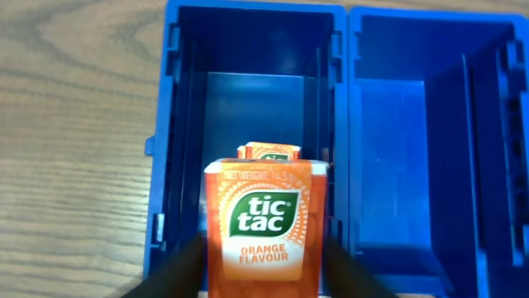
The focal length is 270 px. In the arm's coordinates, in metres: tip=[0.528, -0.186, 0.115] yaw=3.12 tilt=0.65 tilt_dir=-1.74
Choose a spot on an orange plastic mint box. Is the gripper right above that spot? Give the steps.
Orange plastic mint box: at (264, 232)
Where the gripper would land: (259, 249)
Offset right in the picture ≈ 0.002 m
Offset up in the picture ≈ 0.006 m
Picture right, in the arm's axes = (cos(yaw), sin(yaw)) = (cos(3.12), sin(3.12)) = (-1.000, 0.022)
Picture up, in the arm's axes = (-sin(yaw), cos(yaw)) = (-0.022, -1.000)
Move = offset right × picture right + offset up × picture up = 0.002 × (-1.000, 0.022) + 0.006 × (-0.022, -1.000) = (-0.002, -0.006) m
Target = tip + move = (0.528, -0.186) + (-0.002, -0.006) = (0.526, -0.192) m
Distance to move = √((-0.002)² + (-0.006)²) = 0.006 m
Lined up (within 0.02 m)? 0.006 < 0.02, so yes
